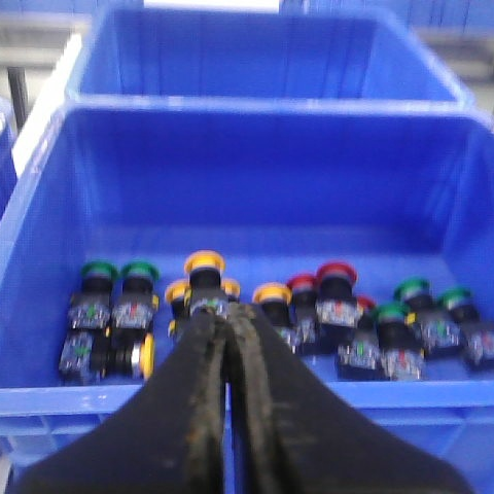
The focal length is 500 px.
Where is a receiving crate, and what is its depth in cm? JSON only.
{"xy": [153, 54], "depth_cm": 78.1}
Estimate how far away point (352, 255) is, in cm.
57.2
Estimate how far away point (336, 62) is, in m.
0.801
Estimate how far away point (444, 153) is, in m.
0.536
